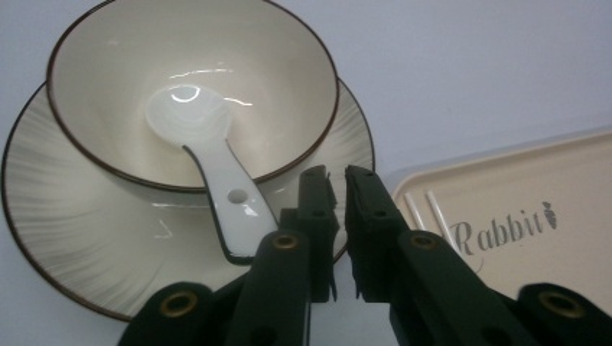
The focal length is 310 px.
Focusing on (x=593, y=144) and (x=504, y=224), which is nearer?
(x=504, y=224)

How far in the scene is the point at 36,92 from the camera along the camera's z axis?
6.24 inches

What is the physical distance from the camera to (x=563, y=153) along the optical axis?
0.797ft

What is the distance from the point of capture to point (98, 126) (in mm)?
136

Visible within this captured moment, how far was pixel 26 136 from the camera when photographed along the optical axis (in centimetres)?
15.0

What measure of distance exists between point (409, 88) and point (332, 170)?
0.114 metres

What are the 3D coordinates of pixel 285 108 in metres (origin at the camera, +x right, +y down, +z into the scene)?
(-0.012, -0.037, 0.180)

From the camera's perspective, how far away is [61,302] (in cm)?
14.7

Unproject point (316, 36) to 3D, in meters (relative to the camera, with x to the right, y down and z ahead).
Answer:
(0.005, -0.066, 0.152)

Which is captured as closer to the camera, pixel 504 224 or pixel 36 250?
pixel 36 250

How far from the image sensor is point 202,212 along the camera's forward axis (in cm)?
17.0

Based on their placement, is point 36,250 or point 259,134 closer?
point 36,250

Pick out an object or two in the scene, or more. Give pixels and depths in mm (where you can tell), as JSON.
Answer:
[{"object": "white spoon", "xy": [217, 163]}, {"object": "plate", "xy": [87, 238], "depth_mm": 146}, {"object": "word printed there", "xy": [498, 228], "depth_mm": 203}, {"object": "bowl", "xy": [188, 80], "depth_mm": 176}]

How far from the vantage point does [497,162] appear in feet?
0.727

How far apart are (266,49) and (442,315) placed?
15.8cm

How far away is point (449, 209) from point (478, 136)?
0.254 ft

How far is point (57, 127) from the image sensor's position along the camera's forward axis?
162mm

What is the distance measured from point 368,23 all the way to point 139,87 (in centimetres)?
20.6
